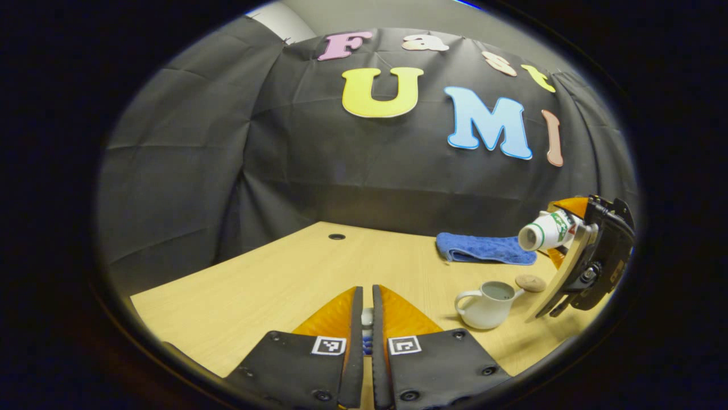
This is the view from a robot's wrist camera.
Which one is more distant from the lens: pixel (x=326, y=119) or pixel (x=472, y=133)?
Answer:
pixel (x=326, y=119)
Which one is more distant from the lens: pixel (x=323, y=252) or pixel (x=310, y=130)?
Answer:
pixel (x=310, y=130)
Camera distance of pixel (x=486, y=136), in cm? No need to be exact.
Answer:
57 cm
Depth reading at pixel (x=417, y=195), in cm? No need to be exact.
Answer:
69 cm
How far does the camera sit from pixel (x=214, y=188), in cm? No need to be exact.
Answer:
59 cm
